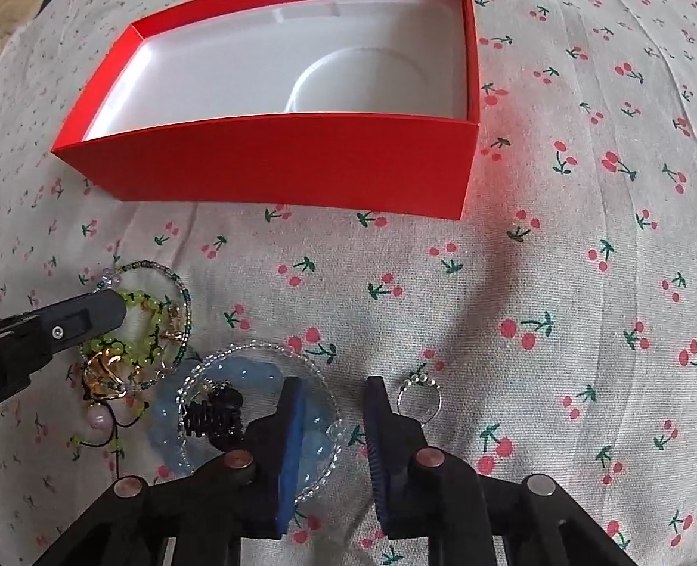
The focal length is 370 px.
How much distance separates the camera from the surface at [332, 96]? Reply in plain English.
Measured from the camera, the surface at [332, 96] is 124 mm away.

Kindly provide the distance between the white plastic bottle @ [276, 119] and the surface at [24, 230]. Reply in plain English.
There isn't a white plastic bottle in this view.

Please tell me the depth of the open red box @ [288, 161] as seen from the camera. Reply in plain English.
The open red box @ [288, 161] sits 116 mm from the camera.

